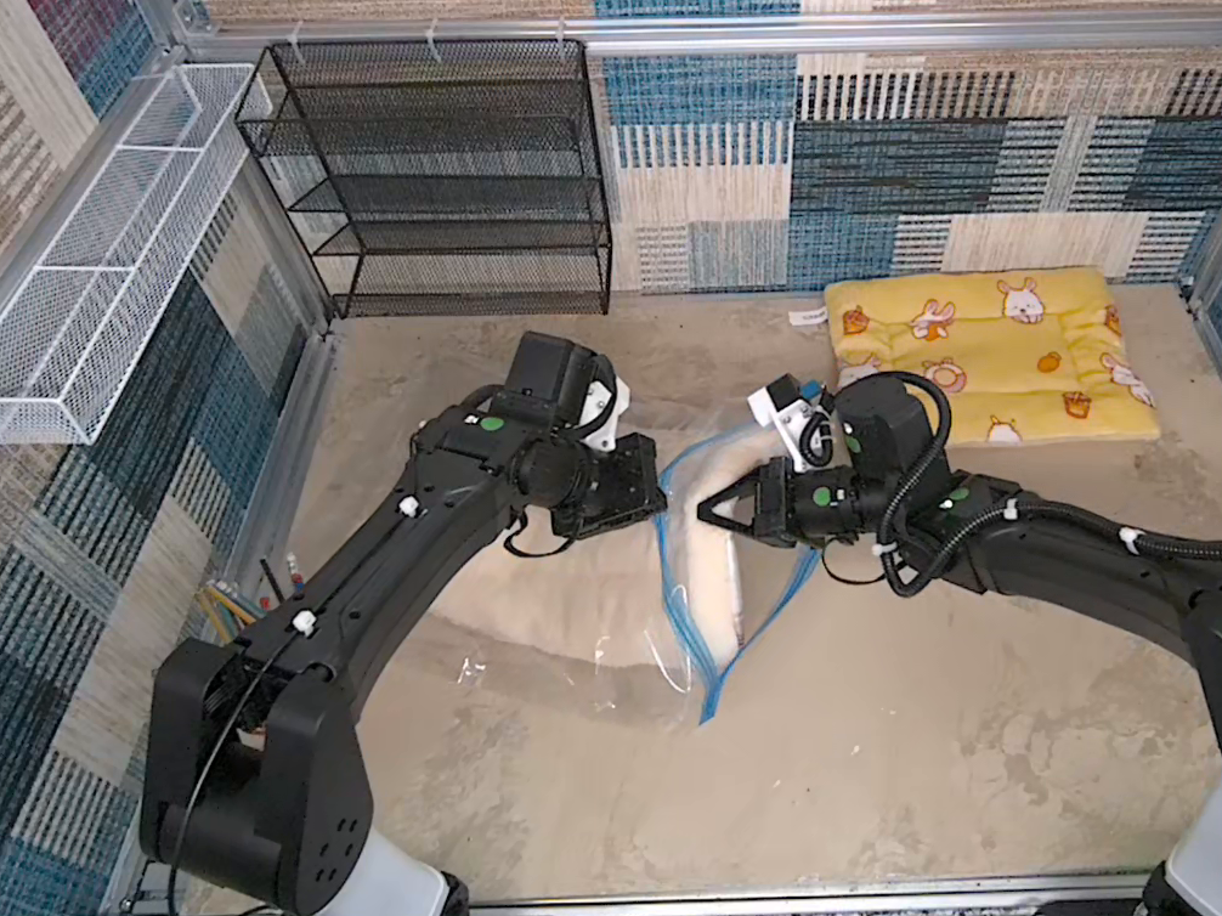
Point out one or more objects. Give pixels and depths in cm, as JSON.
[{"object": "white wire mesh basket", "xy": [61, 355], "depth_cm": 71.9}, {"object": "black wire mesh shelf", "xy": [424, 179], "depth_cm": 110.8}]
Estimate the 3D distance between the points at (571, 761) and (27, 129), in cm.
71.2
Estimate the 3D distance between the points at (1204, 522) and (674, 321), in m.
0.67
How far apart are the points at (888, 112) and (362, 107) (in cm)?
59.6
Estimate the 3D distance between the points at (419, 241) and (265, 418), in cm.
28.9
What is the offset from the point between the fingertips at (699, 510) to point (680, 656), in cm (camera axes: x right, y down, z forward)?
-1.5, 12.2, -3.2
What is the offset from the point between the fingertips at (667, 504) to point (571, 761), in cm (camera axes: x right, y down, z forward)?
-9.0, 23.9, 0.6
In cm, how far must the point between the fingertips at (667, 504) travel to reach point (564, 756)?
25.6
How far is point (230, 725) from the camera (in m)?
0.48
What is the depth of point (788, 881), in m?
0.80
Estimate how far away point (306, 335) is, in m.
1.25
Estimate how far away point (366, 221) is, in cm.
115.7
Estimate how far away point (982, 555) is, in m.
0.64
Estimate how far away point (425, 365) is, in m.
1.18
